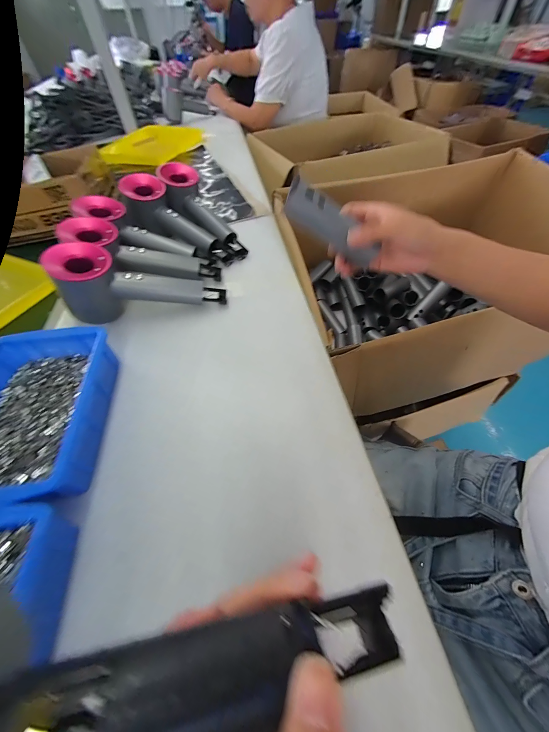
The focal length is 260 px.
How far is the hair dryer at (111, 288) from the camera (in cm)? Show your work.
Edges: (52, 246), (226, 304)
Physical span ≈ 28.2 cm
Apparent span = √((226 - 52)² + (304 - 246)²) = 183 px
Depth = focal length · physical span / apparent span = 260 · 28.2 / 183 = 40.1 cm
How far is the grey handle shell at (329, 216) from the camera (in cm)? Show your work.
Edges: (288, 192), (374, 259)
Physical span ≈ 12.6 cm
Apparent span = √((374 - 288)² + (259 - 192)²) = 109 px
Depth = focal length · physical span / apparent span = 260 · 12.6 / 109 = 30.1 cm
